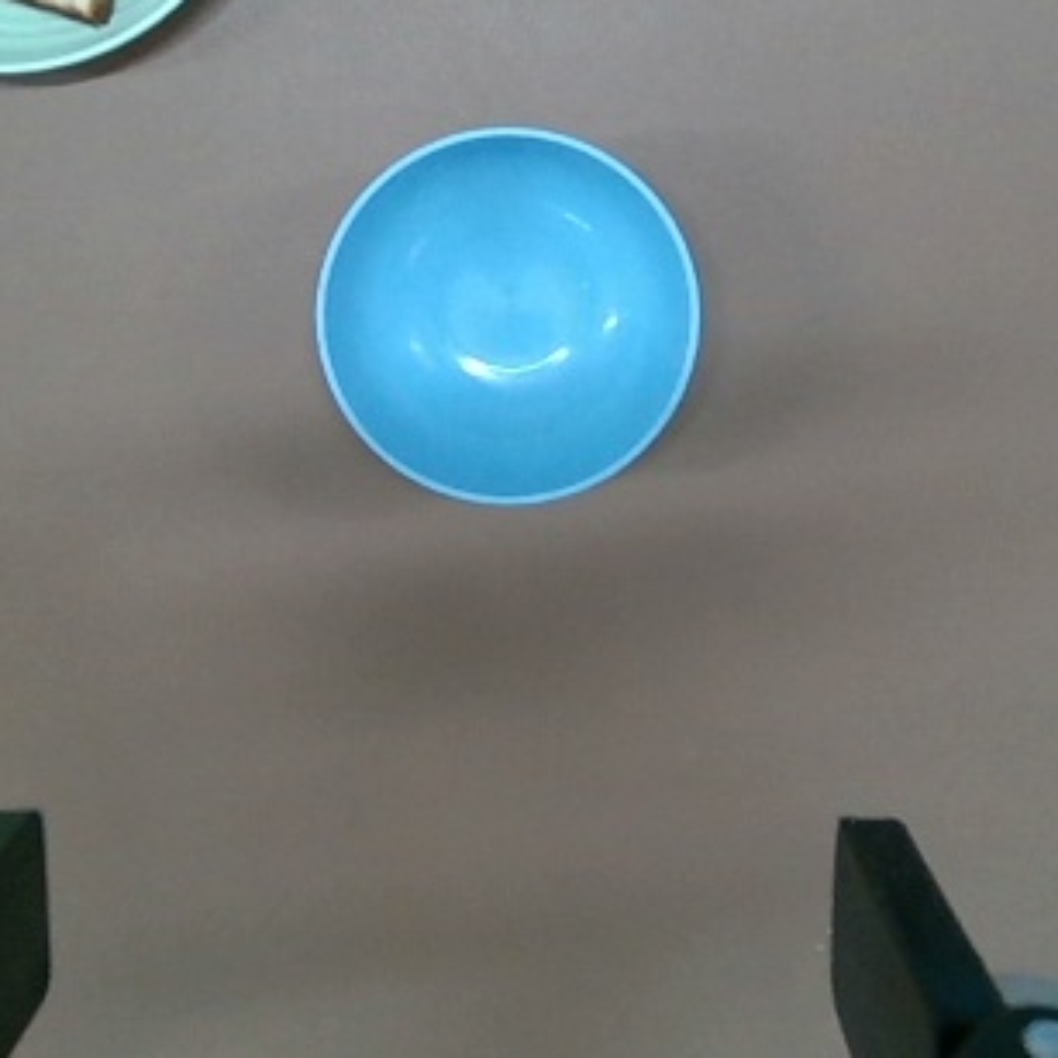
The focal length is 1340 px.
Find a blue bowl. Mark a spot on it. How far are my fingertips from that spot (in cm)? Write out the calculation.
Where the fingertips would meet: at (447, 847), depth: about 16.4 cm
Blue bowl: at (508, 318), depth: about 50.5 cm
Ahead = object depth - fingertip depth = 50.5 - 16.4 = 34.1 cm
Right of the fingertips: about 0.2 cm
Down from the fingertips: about -7.1 cm
Distance = sqrt(ahead^2 + right^2 + down^2) = sqrt(34.1^2 + 0.2^2 + (-7.1)^2) = 34.8 cm
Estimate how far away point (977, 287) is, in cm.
52.3
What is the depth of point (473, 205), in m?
0.488
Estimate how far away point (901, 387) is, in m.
0.529
